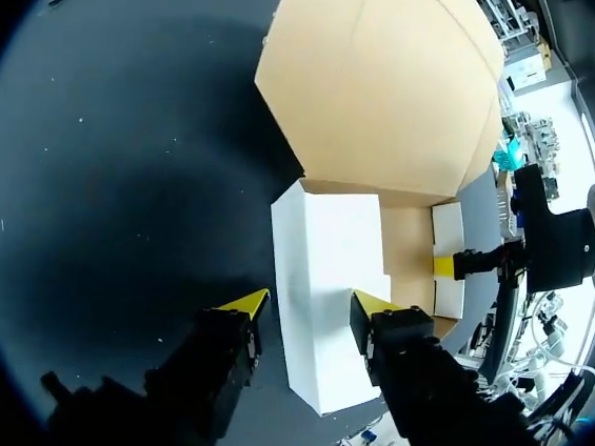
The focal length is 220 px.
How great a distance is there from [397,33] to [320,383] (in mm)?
187

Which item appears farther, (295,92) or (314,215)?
(314,215)

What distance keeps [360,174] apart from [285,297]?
0.274ft

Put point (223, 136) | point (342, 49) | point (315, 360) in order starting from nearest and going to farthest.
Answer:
point (342, 49)
point (315, 360)
point (223, 136)

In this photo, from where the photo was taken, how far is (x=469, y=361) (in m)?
0.832

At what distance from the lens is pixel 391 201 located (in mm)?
169

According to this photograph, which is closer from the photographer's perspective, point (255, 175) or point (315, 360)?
point (315, 360)

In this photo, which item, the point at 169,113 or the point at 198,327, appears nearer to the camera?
the point at 198,327

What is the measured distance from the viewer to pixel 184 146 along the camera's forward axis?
0.385 feet

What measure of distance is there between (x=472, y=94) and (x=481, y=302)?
42.7cm

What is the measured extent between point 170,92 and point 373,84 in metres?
0.127

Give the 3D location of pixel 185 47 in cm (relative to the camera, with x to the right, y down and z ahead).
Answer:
(-9.0, -13.3, 11.6)

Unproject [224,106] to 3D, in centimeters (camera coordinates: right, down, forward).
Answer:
(-5.0, -7.8, 13.0)

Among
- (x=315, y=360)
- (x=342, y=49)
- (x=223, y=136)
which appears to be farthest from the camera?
(x=223, y=136)

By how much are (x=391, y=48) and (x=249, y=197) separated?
116mm

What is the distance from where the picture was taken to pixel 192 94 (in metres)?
0.120

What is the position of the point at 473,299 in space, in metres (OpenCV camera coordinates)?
(0.314, 0.145, 0.292)

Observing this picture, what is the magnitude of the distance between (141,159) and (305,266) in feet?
0.371

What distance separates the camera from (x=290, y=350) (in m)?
0.127

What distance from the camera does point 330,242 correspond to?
108 millimetres

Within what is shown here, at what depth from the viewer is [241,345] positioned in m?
0.070

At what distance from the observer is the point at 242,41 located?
0.137 meters

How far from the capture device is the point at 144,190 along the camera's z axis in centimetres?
10.5
